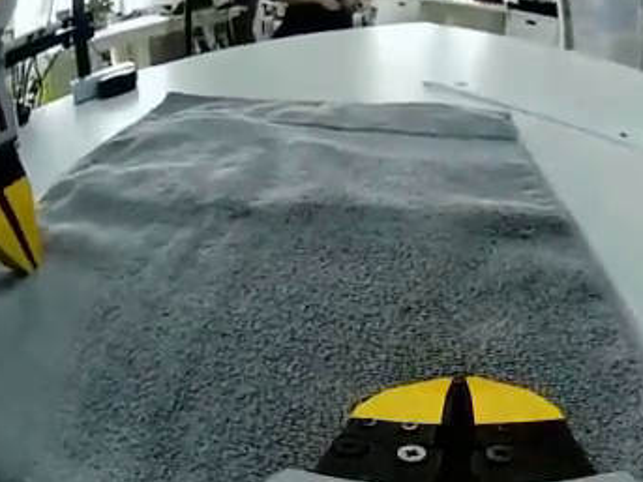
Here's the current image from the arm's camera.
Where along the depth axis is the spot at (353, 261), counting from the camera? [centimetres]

That's 16.6 centimetres.

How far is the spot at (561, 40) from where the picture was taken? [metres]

The camera is 0.985 metres from the spot at (561, 40).

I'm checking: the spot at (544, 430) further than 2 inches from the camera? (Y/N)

Y

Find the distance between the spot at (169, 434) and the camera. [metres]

It's roughly 0.108 metres from the lens.

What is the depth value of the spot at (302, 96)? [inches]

Approximately 15.0 inches.

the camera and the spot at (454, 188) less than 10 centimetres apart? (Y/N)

N

